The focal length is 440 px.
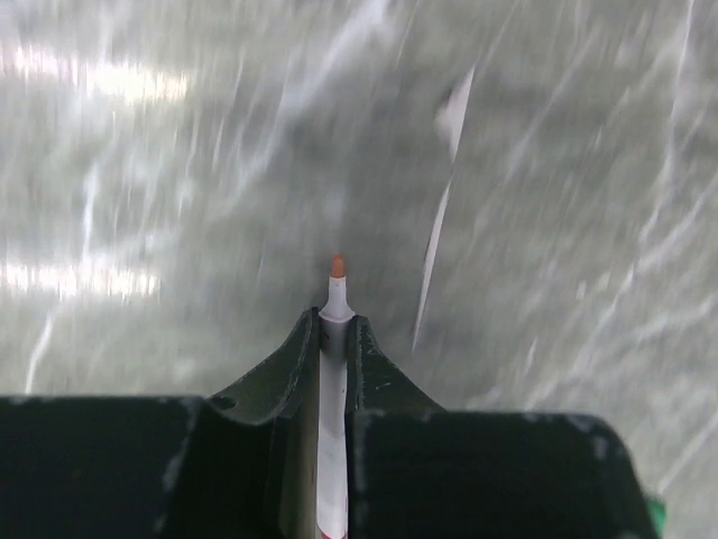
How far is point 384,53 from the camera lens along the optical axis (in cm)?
13.2

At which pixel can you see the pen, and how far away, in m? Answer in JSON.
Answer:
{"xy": [334, 295], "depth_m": 0.143}

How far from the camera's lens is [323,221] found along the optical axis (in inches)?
5.65

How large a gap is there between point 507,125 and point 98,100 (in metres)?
0.125

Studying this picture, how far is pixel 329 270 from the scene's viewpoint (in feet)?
0.489

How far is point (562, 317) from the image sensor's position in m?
0.180

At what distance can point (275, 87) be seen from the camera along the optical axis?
128 millimetres

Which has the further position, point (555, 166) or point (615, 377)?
point (615, 377)

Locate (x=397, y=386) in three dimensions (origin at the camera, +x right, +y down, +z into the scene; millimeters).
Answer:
(8, 22, 86)

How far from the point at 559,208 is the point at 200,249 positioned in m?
0.128

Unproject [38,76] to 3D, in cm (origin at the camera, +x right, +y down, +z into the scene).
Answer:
(-8.3, -5.1, 11.3)

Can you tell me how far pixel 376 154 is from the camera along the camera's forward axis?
141mm

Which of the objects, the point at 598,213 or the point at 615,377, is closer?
the point at 598,213

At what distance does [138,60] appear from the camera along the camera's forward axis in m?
0.117

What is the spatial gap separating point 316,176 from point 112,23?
67 millimetres

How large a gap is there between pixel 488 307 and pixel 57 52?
0.157 m

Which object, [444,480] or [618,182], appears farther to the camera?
[618,182]

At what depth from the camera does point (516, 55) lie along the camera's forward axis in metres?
0.142
